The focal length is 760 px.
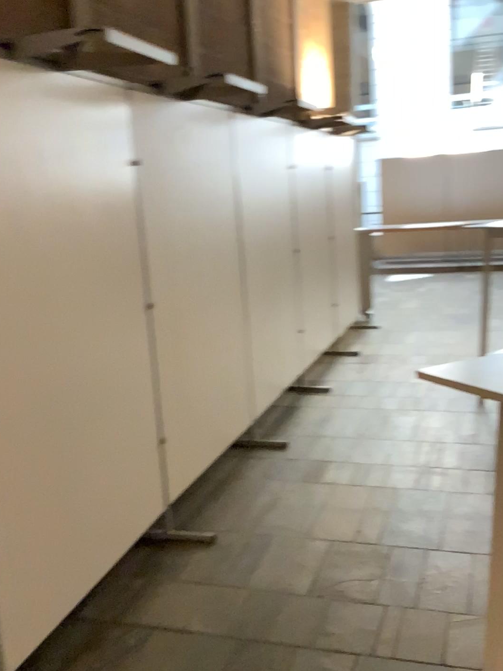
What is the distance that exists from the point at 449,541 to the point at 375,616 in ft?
2.22

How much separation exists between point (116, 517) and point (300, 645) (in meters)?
0.88

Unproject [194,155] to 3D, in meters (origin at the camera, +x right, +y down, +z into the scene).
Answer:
(-0.28, -0.88, 3.68)

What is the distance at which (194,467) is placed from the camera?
3.78 metres

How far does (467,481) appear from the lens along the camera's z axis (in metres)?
3.83

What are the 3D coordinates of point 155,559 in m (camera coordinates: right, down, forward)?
(-0.41, 0.95, 3.26)

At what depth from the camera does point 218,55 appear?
4255mm

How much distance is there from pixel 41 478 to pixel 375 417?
2.87 m

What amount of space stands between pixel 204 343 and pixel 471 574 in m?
1.66

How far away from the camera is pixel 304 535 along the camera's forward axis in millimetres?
3399

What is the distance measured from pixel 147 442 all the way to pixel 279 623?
3.19 feet

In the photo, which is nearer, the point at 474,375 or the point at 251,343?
the point at 474,375

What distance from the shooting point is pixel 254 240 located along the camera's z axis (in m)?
4.32

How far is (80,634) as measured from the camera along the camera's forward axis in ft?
8.99

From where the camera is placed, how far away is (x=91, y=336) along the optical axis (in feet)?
9.09

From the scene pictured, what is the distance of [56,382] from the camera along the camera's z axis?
2.54m

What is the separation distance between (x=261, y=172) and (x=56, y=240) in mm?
2138

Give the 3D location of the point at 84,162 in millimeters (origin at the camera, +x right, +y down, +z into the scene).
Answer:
(-594, -615, 2689)

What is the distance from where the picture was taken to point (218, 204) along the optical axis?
397 cm
